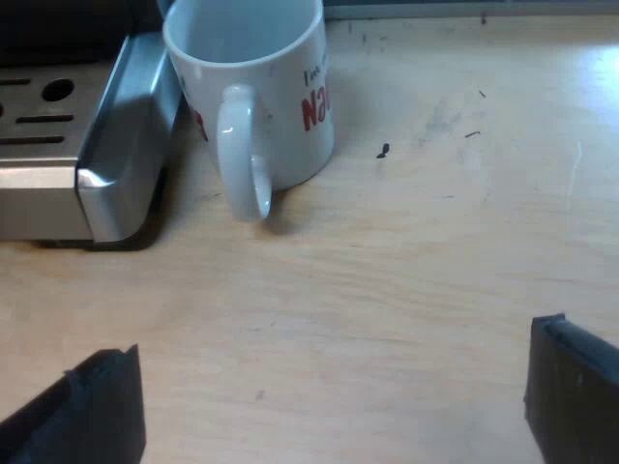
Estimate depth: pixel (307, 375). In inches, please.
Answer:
Roughly 11.3 inches.
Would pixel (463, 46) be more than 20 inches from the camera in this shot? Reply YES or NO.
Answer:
NO.
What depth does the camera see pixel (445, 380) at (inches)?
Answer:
Roughly 11.0 inches.
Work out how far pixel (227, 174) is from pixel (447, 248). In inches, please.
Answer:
Roughly 4.9 inches.
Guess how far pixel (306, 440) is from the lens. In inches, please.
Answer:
Roughly 10.6 inches.
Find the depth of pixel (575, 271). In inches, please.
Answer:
Roughly 12.1 inches.
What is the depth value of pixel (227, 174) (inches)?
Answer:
Roughly 11.2 inches.
